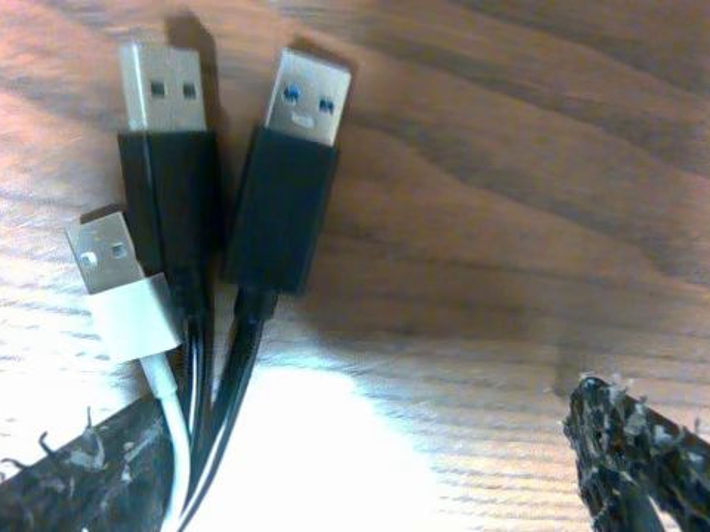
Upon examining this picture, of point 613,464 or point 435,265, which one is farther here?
point 435,265

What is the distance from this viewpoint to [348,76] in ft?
0.269

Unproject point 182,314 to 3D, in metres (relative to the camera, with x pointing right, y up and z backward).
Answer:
(-0.030, -0.008, -0.084)

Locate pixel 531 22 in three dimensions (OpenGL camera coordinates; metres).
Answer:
(0.032, 0.044, -0.085)

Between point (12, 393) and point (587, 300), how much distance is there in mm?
118

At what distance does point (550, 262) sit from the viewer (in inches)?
3.79

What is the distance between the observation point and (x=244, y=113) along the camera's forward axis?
0.085 m

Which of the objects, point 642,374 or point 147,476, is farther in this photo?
point 642,374

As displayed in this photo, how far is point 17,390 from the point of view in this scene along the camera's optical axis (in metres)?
0.096

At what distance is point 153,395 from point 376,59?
0.242 ft

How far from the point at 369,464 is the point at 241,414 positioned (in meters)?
0.030

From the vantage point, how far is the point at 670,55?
8.8 cm

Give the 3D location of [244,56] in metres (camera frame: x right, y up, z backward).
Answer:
(-0.019, 0.036, -0.083)

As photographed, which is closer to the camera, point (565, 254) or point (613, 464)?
point (613, 464)

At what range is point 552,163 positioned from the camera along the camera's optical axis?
91mm

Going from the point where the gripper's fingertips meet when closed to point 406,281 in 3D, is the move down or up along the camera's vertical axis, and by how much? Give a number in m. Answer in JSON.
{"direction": "up", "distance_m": 0.031}

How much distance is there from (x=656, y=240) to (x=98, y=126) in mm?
109

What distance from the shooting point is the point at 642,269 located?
98 millimetres

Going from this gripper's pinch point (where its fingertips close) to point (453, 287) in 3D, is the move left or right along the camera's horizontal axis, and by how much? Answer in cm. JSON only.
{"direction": "right", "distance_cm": 1.9}

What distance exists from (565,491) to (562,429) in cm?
1.7

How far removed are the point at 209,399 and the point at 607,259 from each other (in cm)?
8.5

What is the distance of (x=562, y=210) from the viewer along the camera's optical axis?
9.4 cm

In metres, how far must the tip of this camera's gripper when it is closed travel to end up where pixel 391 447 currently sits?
0.013

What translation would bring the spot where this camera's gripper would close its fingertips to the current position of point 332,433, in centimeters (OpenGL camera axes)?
(-0.6, -0.1, -0.8)

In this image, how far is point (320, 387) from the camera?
0.327 feet
